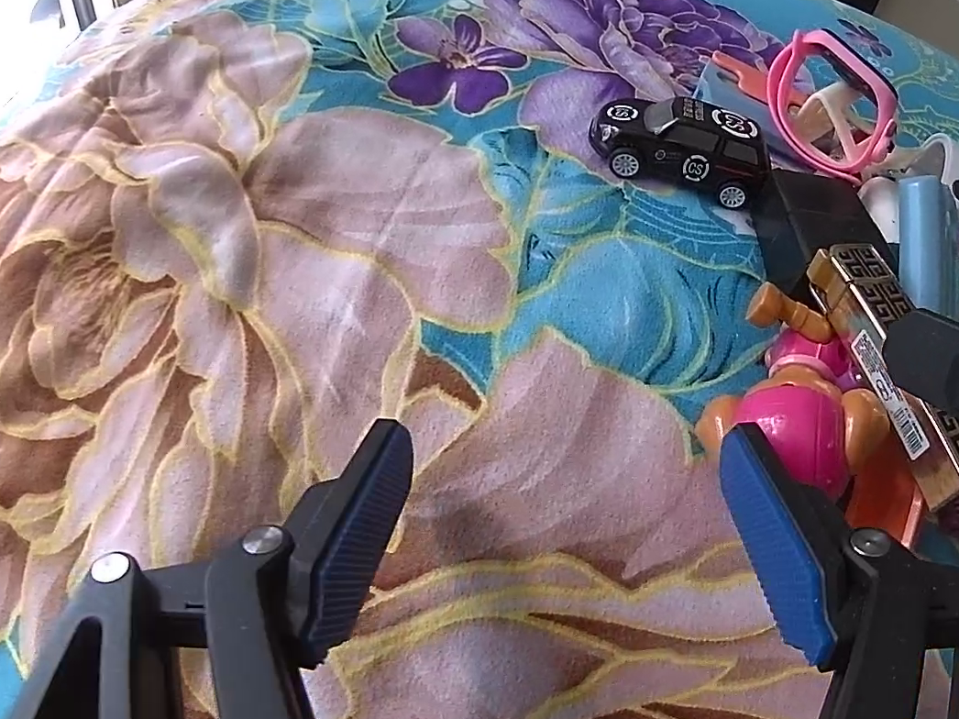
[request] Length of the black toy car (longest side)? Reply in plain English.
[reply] 70 mm or so.
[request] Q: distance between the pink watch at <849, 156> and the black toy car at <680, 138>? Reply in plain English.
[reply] 73 mm or so.
